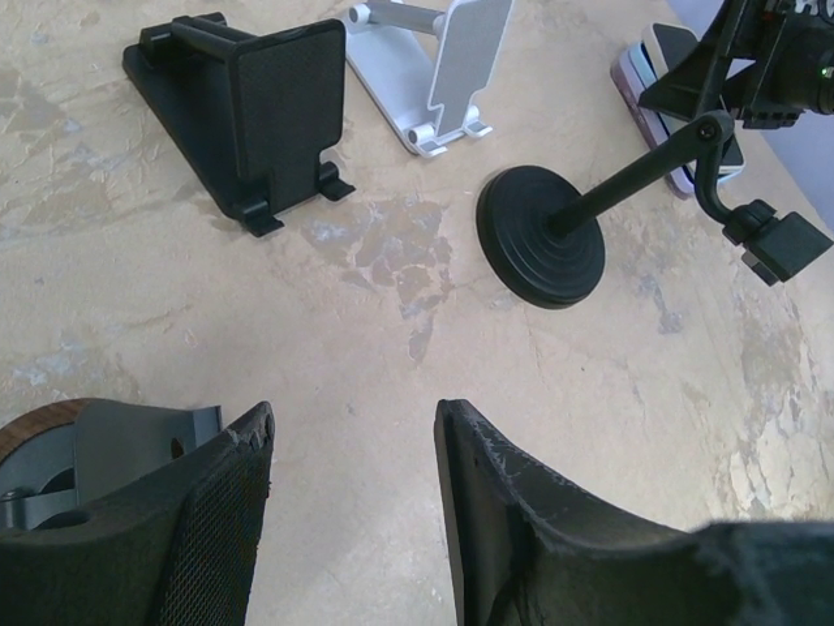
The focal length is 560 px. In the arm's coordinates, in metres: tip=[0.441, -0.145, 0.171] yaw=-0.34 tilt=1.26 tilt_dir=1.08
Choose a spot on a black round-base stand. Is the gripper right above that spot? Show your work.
Black round-base stand: at (550, 266)
Spot straight below the gripper: (246, 476)
Gap right in the picture ≈ 0.195 m
Gap up in the picture ≈ 0.152 m
Picture right, in the arm's axes = (cos(yaw), sin(yaw)) = (cos(-0.34), sin(-0.34)) = (0.943, -0.333)
Picture up, in the arm's axes = (-sin(yaw), cos(yaw)) = (0.333, 0.943)
Move = gap right × picture right + gap up × picture up = 0.195 × (0.943, -0.333) + 0.152 × (0.333, 0.943) = (0.235, 0.078) m
Goal = tip + move = (0.441, -0.145) + (0.235, 0.078) = (0.676, -0.067) m
Distance to move = √(0.235² + 0.078²) = 0.248 m
Lined up (within 0.02 m)? 0.248 ≥ 0.02, so no
